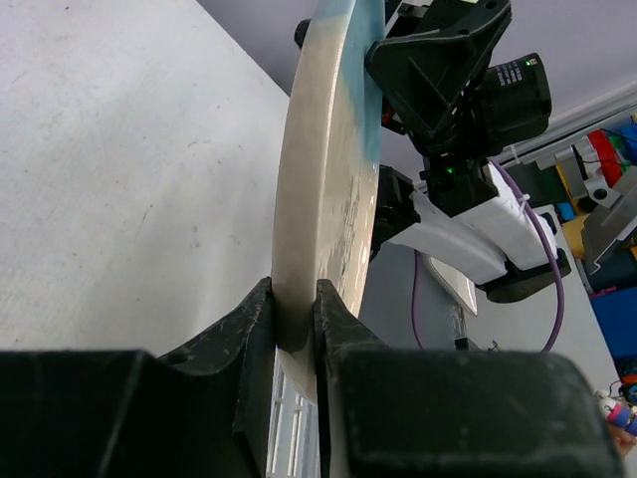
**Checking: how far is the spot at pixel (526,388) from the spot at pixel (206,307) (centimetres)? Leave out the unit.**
36.2

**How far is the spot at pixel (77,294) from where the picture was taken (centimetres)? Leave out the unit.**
28.4

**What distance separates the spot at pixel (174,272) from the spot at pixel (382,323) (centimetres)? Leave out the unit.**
37.2

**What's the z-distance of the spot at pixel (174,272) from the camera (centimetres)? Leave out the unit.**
35.6

